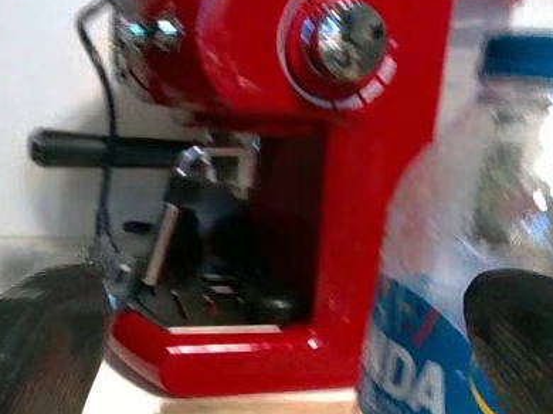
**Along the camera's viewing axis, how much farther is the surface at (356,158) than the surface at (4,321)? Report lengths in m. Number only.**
0.293

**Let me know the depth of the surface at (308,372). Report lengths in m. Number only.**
0.378

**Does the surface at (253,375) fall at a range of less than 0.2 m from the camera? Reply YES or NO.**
NO

